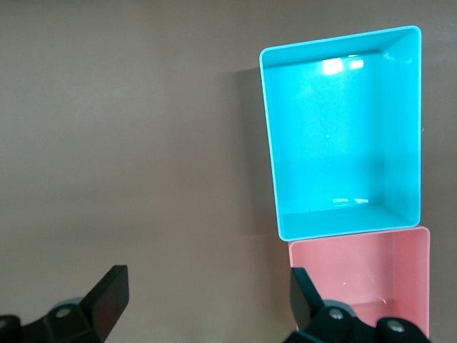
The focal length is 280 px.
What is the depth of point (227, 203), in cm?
57.4
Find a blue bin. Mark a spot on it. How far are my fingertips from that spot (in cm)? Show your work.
Where the fingertips would meet: at (212, 273), depth ≈ 16.4 cm
Blue bin: at (341, 96), depth ≈ 52.0 cm
Forward = object depth - fingertip depth = 52.0 - 16.4 = 35.6 cm
Right of the fingertips ≈ 22.1 cm
Down from the fingertips ≈ -20.4 cm
Total distance = √(forward² + right² + down²) = √(35.6² + 22.1² + (-20.4)²) = 46.6 cm
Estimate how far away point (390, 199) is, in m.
0.54
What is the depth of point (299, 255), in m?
0.59
